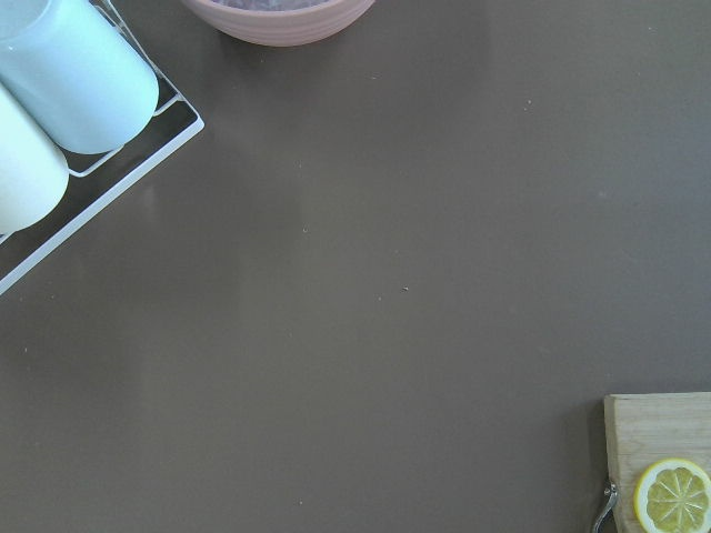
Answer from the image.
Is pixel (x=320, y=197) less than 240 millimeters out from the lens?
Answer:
No
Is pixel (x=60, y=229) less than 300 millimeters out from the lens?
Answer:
No
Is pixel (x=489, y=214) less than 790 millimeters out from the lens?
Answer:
Yes
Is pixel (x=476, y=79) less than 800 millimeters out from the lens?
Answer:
Yes
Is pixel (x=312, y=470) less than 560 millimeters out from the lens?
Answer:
Yes
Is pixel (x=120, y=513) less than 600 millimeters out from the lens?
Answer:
Yes
